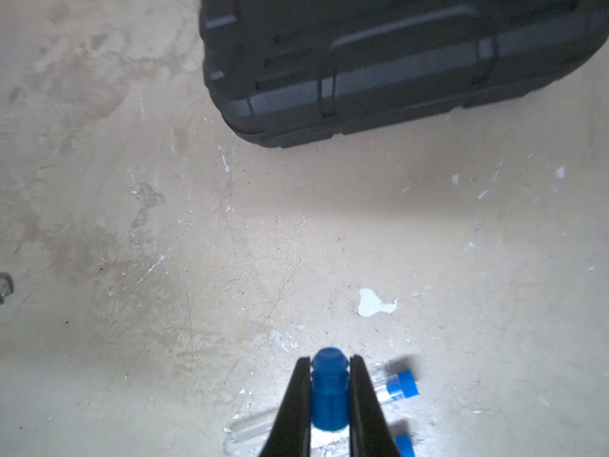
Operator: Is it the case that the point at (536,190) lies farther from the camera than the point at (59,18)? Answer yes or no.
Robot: No.
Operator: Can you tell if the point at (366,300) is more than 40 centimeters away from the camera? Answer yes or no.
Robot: No.
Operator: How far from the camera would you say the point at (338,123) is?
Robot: The depth is 17.8 centimeters.
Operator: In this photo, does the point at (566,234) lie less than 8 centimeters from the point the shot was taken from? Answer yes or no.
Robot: No.
